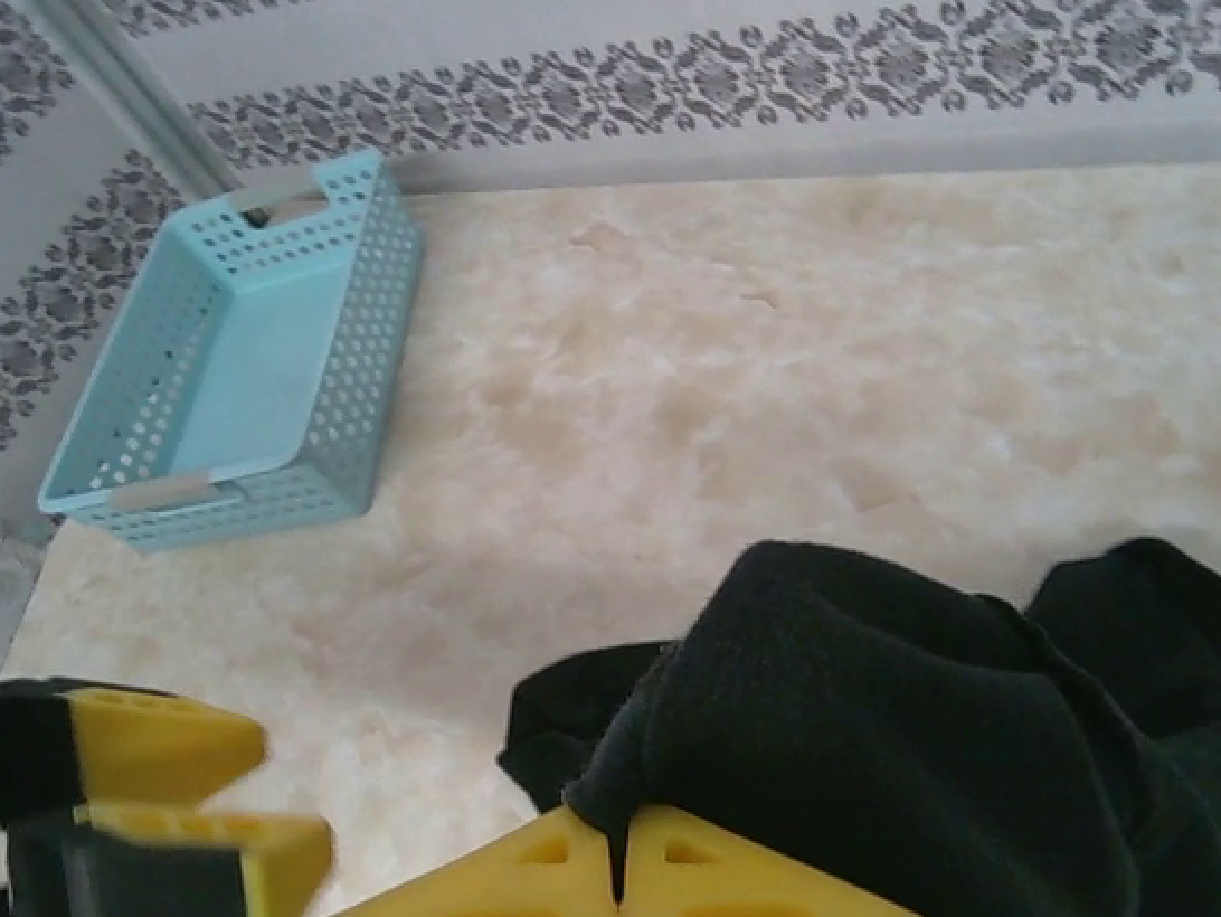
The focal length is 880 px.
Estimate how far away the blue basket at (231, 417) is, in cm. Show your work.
Real size ≈ 31.2 cm
Edge pixels: (184, 545), (346, 157)
Size in pixels = √((346 - 184)² + (545 - 157)²) = 420 px
Depth = focal length × real size / size in pixels = 880 × 31.2 / 420 = 65.4 cm
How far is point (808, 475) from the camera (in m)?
0.483
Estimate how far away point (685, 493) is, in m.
0.505
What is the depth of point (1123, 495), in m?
0.419
